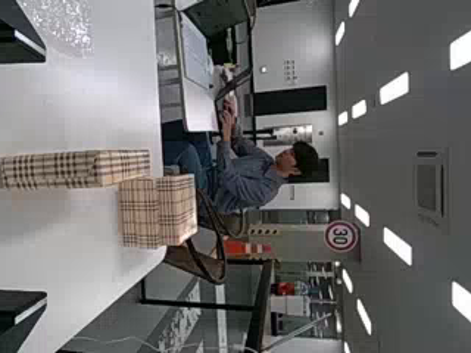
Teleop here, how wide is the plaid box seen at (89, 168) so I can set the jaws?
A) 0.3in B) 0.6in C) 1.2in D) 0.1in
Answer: C)
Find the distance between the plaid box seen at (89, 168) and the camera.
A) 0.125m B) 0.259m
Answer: B)
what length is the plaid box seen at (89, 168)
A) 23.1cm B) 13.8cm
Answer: B)
